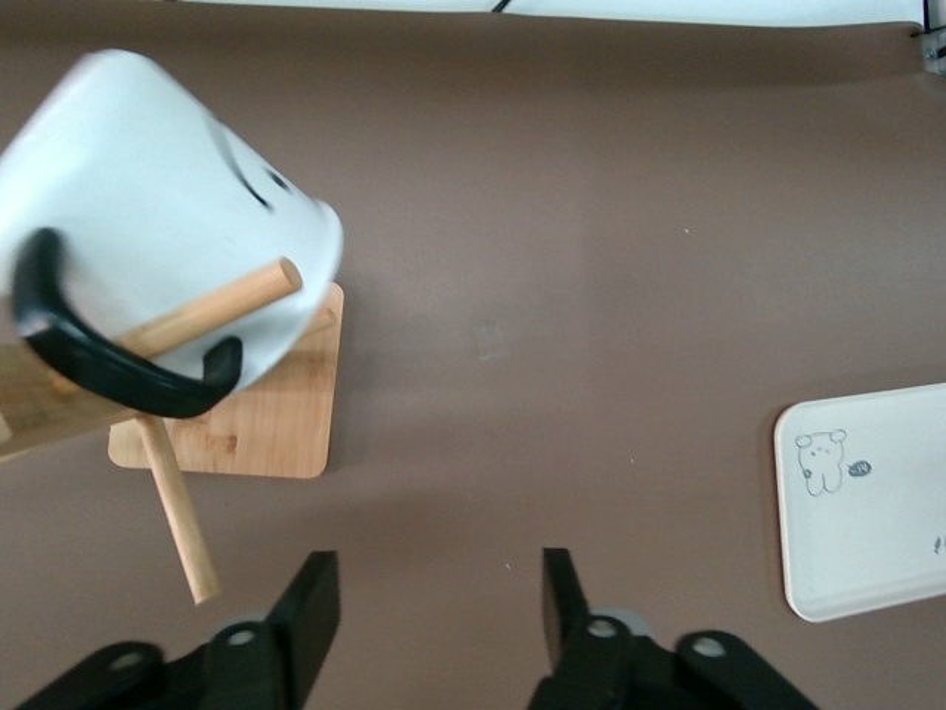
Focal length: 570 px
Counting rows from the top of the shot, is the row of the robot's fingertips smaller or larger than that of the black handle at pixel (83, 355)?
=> Larger.
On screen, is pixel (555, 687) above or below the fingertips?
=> Below.
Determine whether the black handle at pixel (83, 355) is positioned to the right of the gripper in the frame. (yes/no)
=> No.
